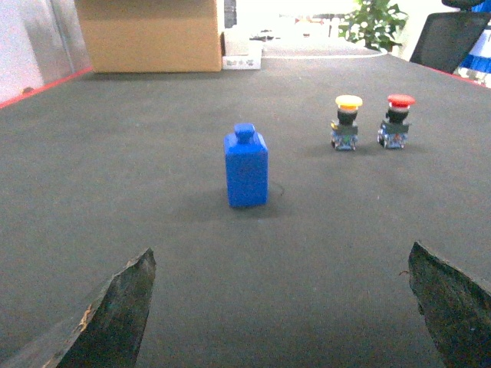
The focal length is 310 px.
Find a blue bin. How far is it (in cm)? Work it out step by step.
Pixel: (244, 146)
Edges: (245, 123), (245, 206)
Size in the image = 206 - 123 = 83 px
True size: about 9.6 cm
Distance = focal length * true size / size in the image = 310 * 9.6 / 83 = 35.9 cm
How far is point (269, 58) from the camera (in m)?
1.389
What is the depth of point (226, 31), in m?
1.101
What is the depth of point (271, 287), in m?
0.270
